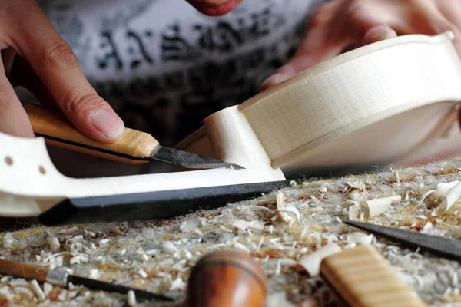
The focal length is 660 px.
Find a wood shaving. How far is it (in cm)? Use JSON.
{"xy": [250, 225], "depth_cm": 35.9}
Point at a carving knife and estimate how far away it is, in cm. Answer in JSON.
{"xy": [116, 150], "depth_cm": 39.4}
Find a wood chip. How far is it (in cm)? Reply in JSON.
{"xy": [316, 259], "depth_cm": 31.8}
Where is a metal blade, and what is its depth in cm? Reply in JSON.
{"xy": [114, 288], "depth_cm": 31.6}
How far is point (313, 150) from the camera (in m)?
0.409
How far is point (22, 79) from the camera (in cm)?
51.7
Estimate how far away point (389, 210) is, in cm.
36.6
